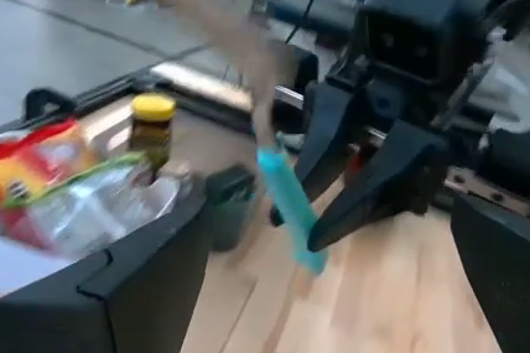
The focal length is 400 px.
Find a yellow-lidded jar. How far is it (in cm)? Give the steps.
Location: (152, 105)
Opposite edges: (132, 130), (170, 135)
Size in the image = sqrt((170 - 132)^2 + (135 - 130)^2) = 38 px
Actual size: about 4.4 cm
Depth = focal length * actual size / size in the image = 400 * 4.4 / 38 = 46.3 cm
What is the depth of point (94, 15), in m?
3.738
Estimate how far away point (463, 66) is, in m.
0.222
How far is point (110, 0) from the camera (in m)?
4.296
